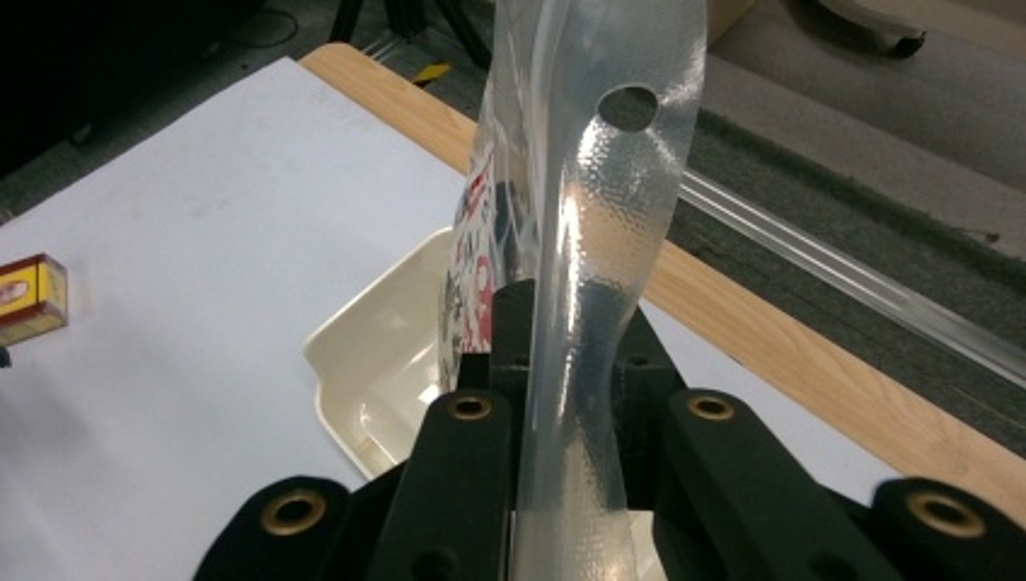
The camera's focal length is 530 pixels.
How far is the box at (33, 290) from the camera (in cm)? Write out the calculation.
Real size ≈ 6.4 cm
Opposite edges: (33, 255), (33, 337)
Apparent size = 337 − 255 = 82 px
Distance from the camera = focal length × real size ÷ apparent size = 530 × 6.4 ÷ 82 = 41.4 cm
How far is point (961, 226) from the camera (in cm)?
112.8
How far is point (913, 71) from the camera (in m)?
1.369
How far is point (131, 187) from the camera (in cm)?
47.3
